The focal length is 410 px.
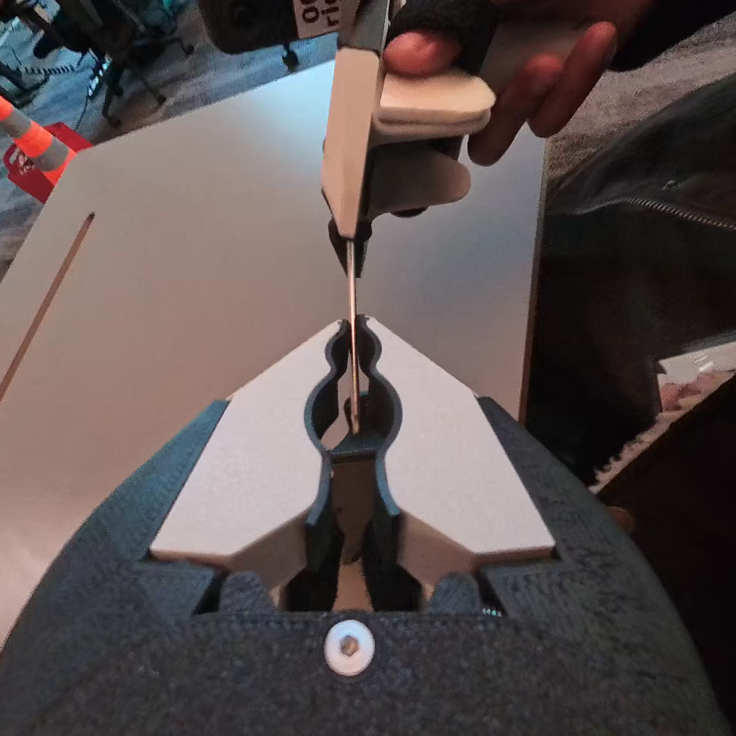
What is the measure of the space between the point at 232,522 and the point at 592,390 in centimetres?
22.4

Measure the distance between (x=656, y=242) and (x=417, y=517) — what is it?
0.246m

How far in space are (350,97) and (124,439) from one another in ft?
1.153

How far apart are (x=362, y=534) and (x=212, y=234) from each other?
343 mm

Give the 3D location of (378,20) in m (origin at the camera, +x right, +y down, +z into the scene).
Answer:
(0.003, -0.125, 0.146)

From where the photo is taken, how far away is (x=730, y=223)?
0.217 m

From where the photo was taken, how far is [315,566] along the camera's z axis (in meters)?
0.078

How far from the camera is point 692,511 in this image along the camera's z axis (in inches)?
7.45

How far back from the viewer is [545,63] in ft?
0.567

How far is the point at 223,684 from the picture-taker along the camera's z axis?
0.047 metres

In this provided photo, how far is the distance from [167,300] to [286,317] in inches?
6.36

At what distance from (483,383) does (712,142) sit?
19.2 centimetres

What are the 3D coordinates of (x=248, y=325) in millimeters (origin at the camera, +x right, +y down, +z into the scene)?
(-105, -38, 358)

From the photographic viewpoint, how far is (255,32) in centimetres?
21.2

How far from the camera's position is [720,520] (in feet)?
0.598

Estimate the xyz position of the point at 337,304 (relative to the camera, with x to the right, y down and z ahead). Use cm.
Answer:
(-2.5, -5.1, 32.5)

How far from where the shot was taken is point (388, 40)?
0.153 m

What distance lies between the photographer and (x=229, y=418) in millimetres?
89
